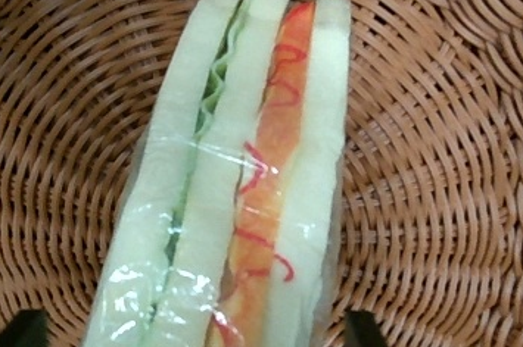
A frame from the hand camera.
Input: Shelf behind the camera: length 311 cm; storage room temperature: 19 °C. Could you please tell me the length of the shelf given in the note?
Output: 311 cm
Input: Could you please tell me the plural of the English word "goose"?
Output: Geese
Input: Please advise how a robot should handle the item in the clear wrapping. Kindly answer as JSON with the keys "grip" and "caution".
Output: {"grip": "Close gently on both long sides and lift slowly", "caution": "It looks soft, so avoid squeezing it hard or tearing the wrapping"}
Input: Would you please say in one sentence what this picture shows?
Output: It shows a close view from above of a clear-wrapped sandwich resting on brown wicker.
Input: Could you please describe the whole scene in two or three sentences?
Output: A sandwich in clear, shiny wrapping lies on a brown woven wicker surface. Its pale bread layers hold a wavy green filling and an orange filling, with red squiggles along the orange part. Dark tips, probably the gripper's, show at the bottom corners.
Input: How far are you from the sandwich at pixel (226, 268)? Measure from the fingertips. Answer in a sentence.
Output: Measured at the fingertips, my distance to the sandwich at pixel (226, 268) is 41 mm.
